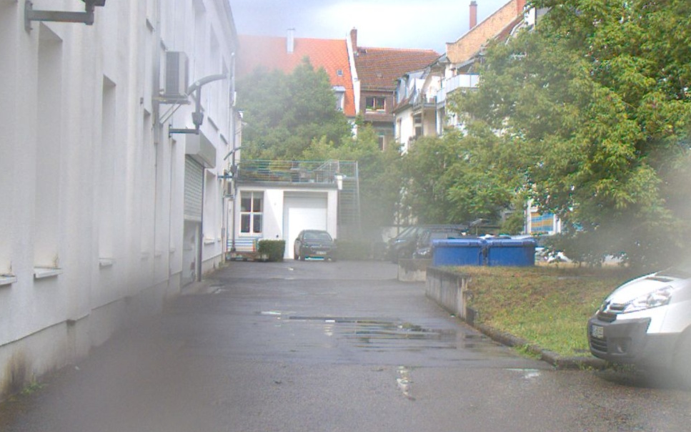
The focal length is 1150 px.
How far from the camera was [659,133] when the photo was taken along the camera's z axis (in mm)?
20453

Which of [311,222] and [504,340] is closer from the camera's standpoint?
[504,340]

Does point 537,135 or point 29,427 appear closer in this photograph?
point 29,427

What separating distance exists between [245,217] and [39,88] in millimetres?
52062

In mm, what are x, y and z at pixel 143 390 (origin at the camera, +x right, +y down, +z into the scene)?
(-1805, 1492, 10372)

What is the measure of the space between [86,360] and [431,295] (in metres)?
14.8

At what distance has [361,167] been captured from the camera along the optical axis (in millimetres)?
74921

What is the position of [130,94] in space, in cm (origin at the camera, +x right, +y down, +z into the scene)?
(-310, -167, 1664)

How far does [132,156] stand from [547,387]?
7.83 meters

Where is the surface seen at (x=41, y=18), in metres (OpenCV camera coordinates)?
(-2.82, -1.74, 10.72)

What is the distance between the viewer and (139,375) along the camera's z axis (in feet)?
37.4

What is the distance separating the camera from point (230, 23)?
4183 cm

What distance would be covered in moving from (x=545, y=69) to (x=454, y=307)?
5.23 m

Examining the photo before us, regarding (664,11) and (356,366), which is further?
(664,11)

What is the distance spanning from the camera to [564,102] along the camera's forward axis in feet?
71.2

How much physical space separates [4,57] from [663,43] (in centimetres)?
1335

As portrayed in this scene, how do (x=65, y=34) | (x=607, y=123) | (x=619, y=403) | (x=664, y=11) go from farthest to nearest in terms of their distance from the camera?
1. (x=664, y=11)
2. (x=607, y=123)
3. (x=65, y=34)
4. (x=619, y=403)

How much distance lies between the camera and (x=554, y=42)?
83.9ft

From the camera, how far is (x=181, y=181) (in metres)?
26.4

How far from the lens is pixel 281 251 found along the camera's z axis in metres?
53.4

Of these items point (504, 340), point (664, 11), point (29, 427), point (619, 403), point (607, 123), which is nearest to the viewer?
point (29, 427)

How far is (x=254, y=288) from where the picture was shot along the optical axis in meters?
29.8

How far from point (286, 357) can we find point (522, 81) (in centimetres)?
1243
